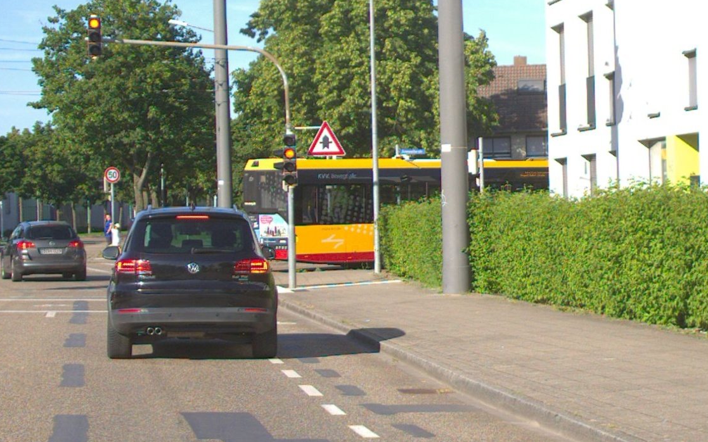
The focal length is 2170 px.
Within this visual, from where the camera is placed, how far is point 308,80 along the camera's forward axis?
7512 centimetres

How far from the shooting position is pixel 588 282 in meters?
30.3

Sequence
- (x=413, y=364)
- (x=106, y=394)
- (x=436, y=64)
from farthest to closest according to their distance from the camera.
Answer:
(x=436, y=64) → (x=413, y=364) → (x=106, y=394)

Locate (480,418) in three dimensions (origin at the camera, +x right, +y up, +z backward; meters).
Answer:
(0.95, -1.48, -16.32)

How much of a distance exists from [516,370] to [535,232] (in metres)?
14.4

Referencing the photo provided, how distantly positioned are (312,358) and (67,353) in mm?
2720

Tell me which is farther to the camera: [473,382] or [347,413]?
[473,382]

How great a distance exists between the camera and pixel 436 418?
1627 cm

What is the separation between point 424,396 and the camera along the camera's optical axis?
18.6 m

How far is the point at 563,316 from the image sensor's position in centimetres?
2673

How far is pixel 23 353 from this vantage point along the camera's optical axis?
2345 cm

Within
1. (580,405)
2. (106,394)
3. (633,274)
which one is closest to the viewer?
(580,405)

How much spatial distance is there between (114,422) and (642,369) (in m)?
5.06

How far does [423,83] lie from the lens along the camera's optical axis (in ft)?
248

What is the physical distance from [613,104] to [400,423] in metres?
27.9

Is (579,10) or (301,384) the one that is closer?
(301,384)

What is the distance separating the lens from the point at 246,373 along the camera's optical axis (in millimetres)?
20885

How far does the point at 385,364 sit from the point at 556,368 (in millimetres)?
2948

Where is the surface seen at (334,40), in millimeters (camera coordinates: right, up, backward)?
(-706, 6373, -77414)

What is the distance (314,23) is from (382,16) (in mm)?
2393

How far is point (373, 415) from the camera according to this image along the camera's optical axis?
54.5 feet

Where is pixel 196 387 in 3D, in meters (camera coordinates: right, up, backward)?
(-1.41, -1.47, -19.37)

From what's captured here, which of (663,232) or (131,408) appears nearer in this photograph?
(131,408)
